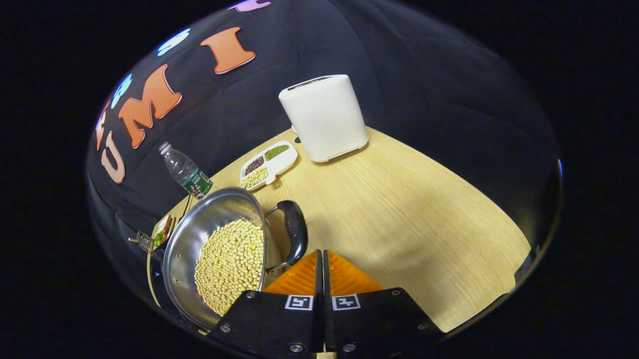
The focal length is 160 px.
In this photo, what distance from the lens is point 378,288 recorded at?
74 millimetres

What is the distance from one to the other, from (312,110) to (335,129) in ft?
0.161

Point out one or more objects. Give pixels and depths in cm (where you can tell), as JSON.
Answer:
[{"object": "white toaster", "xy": [324, 117], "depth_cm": 21.8}, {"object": "divided tray", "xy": [268, 159], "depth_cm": 36.4}, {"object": "pot handle", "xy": [295, 232]}, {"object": "water bottle", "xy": [183, 170]}]

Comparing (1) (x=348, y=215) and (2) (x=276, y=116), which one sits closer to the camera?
(1) (x=348, y=215)

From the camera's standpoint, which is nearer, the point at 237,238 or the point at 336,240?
the point at 336,240

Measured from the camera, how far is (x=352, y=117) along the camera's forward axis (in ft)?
0.734

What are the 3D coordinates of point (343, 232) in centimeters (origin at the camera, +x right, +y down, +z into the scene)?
(2.7, 6.4, 17.7)

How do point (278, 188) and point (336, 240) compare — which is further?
point (278, 188)

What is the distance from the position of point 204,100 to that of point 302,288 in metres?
0.648

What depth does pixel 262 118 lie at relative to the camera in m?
0.519

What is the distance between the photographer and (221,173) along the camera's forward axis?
0.478 m

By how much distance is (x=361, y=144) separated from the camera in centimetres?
25.7

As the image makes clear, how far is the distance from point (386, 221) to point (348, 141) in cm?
15.4

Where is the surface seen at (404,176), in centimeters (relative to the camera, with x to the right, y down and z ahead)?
(11.7, -1.1, 20.2)

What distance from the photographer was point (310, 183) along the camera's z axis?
0.865ft

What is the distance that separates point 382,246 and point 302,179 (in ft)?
0.599

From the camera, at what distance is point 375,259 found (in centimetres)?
13.9

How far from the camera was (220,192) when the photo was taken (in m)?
0.230
